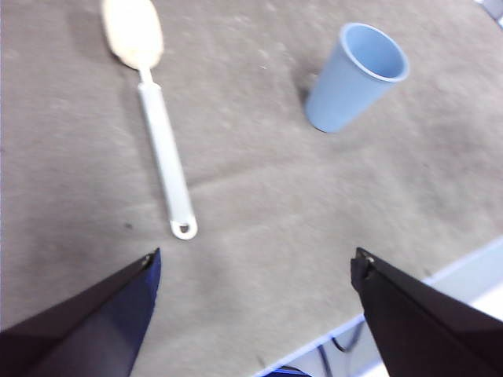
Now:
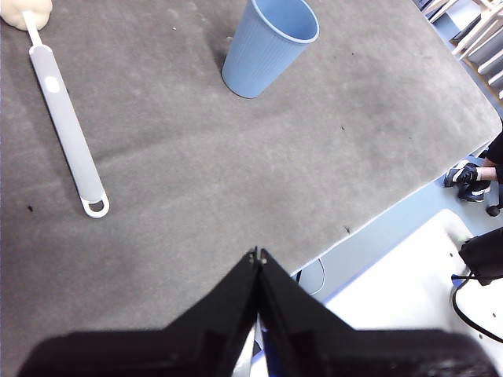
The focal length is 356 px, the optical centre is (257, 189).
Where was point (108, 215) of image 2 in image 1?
[194, 238]
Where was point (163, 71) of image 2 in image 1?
[251, 107]
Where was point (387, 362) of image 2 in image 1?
on the gripper
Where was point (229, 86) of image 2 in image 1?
[311, 121]
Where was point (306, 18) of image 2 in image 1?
[394, 56]
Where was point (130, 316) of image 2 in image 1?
[206, 337]
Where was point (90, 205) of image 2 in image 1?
[181, 227]
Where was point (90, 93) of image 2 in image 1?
[186, 126]
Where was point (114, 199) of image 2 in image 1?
[200, 223]
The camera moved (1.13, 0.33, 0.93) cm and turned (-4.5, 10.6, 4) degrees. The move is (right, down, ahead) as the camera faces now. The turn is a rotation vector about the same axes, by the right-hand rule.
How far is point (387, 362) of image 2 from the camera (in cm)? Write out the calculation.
In image 1: it moves with the camera, so can't triangulate
Depth by eye ≈ 5.2 cm
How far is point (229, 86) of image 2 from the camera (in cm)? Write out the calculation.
In image 1: (311, 121)
Lens distortion: small
Corrected for the turn = (311, 121) rotated by (4.5, -10.6, -4) degrees = (239, 91)
Disparity in x = 239 − 229 = 10 px
Pixels from centre = 239 − 257 = -18 px
Depth = (focal length × move right − pixels from centre × move ahead) / disparity = (356 × 1.13 − (-18) × 0.93) / 10 = (402.28 − (-16.74)) / 10 = 419.02 / 10 = 41.9 cm
